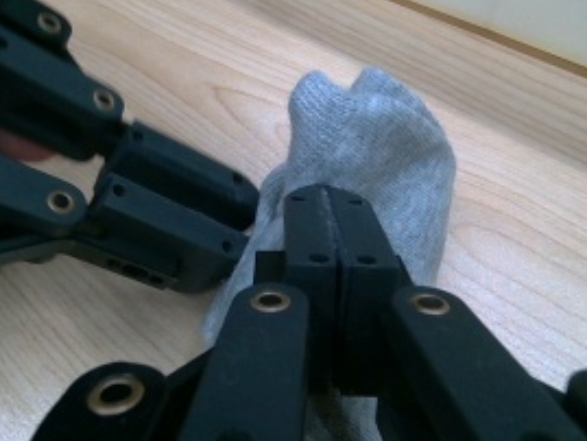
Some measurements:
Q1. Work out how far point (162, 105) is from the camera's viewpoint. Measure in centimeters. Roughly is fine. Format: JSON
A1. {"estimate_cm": 17}

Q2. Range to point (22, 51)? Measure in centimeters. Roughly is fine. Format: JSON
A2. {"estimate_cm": 10}

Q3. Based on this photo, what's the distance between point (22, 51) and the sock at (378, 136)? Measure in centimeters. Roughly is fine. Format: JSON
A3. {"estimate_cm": 8}

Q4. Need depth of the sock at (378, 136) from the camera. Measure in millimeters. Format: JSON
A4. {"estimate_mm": 88}

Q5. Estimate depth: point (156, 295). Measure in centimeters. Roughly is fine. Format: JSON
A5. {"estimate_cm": 13}

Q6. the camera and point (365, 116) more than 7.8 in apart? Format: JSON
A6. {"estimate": false}

